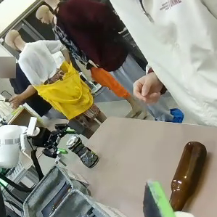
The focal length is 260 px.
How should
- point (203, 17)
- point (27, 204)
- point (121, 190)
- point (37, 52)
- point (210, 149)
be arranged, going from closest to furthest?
point (203, 17), point (210, 149), point (121, 190), point (27, 204), point (37, 52)

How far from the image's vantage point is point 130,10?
0.64 metres

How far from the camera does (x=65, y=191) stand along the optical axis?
949 millimetres

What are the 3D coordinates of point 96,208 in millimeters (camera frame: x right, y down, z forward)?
(-21, 222, 557)

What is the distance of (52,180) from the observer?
38.71 inches

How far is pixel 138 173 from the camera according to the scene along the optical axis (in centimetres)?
72.4

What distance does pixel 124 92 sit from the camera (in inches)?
96.05

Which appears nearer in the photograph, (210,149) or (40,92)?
(210,149)

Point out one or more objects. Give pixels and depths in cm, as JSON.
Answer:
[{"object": "brown bottle", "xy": [187, 174], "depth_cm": 51.5}]

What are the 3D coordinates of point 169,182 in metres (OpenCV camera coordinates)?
(0.149, 0.173, 0.602)

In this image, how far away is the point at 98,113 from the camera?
8.417 feet

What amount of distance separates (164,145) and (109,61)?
4.733 feet

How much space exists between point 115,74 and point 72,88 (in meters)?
0.45

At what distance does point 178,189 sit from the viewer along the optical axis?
0.50 metres

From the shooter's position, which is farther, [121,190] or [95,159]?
[95,159]

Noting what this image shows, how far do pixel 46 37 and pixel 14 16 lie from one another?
2.541ft

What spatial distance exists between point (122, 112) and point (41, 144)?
210.5 cm

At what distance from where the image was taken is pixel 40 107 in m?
2.78
